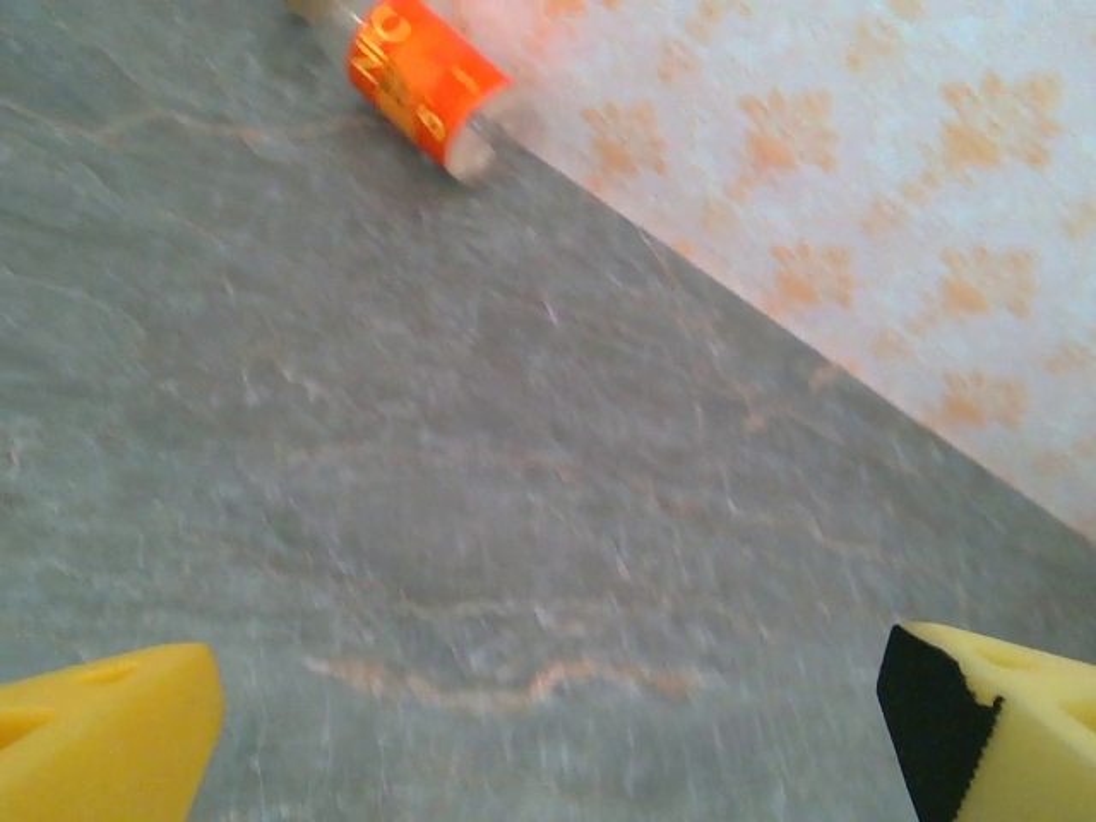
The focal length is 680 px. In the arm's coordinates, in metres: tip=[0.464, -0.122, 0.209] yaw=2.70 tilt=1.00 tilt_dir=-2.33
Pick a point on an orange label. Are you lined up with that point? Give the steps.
Orange label: at (420, 72)
Going straight down, the gripper lands at: (331, 721)
Offset right in the image ≈ -0.005 m, after correcting for the viewing angle (in raw pixels, the point is right of the landing spot)
Offset up in the image ≈ 0.294 m
Image right, in the arm's axes = (cos(yaw), sin(yaw)) = (cos(2.70), sin(2.70)) = (-0.904, 0.427)
Image up, in the arm's axes = (-sin(yaw), cos(yaw)) = (-0.427, -0.904)
Move = offset right · image right + offset up · image up = -0.005 · (-0.904, 0.427) + 0.294 · (-0.427, -0.904) = (-0.121, -0.268) m
New position = tip + move = (0.464, -0.122) + (-0.121, -0.268) = (0.343, -0.390) m
Length of the move = √((-0.121)² + (-0.268)²) = 0.294 m
Lined up (within 0.02 m)? 0.294 ≥ 0.02, so no
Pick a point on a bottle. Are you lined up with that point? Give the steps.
Bottle: at (451, 101)
Going straight down, the gripper lands at: (331, 721)
Offset right in the image ≈ 0.012 m
Offset up in the image ≈ 0.280 m
Image right, in the arm's axes = (cos(yaw), sin(yaw)) = (cos(2.70), sin(2.70)) = (-0.904, 0.427)
Image up, in the arm's axes = (-sin(yaw), cos(yaw)) = (-0.427, -0.904)
Move = offset right · image right + offset up · image up = 0.012 · (-0.904, 0.427) + 0.280 · (-0.427, -0.904) = (-0.130, -0.248) m
New position = tip + move = (0.464, -0.122) + (-0.130, -0.248) = (0.334, -0.370) m
Length of the move = √((-0.130)² + (-0.248)²) = 0.280 m
Lined up (within 0.02 m)? 0.280 ≥ 0.02, so no
